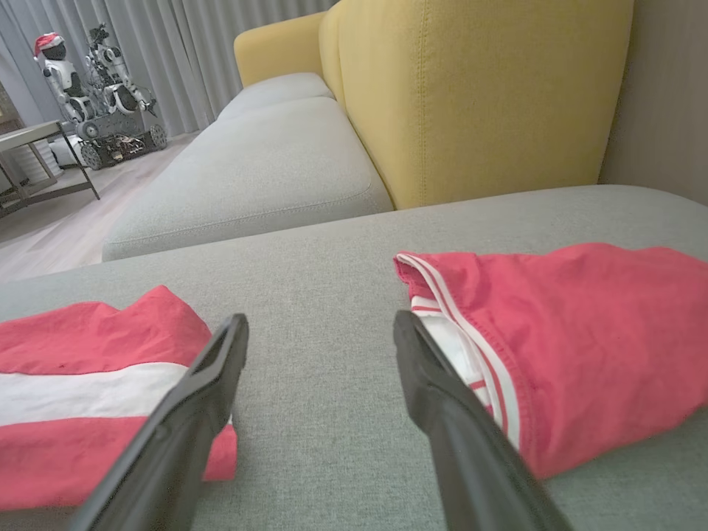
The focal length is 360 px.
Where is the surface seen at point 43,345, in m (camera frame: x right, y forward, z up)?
(-0.215, 0.223, -0.055)

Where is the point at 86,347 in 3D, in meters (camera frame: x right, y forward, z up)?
(-0.178, 0.219, -0.054)

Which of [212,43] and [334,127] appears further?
[212,43]

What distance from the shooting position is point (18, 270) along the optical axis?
1393 millimetres

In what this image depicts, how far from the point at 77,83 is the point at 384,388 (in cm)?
403.1

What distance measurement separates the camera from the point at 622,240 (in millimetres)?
347

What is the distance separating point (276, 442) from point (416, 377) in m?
0.16

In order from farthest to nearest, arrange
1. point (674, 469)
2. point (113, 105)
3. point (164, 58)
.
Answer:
point (164, 58), point (113, 105), point (674, 469)

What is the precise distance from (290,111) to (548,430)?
4.140 ft

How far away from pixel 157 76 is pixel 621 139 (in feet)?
12.52

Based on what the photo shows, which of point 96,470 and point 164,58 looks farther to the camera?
point 164,58

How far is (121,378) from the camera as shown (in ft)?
0.62

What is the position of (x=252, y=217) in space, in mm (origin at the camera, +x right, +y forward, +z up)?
(-177, 626, 84)

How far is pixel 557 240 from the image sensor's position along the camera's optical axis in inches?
14.01

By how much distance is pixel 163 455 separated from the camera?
0.06 meters

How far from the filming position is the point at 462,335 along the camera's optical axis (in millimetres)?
218

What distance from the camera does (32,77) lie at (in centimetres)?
307.4

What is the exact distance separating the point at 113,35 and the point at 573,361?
4.15 metres

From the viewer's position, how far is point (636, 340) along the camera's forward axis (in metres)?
0.20

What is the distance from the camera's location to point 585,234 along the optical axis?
0.36 meters

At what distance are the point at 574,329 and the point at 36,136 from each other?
246.1cm

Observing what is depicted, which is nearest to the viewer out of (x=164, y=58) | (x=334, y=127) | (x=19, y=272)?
(x=334, y=127)
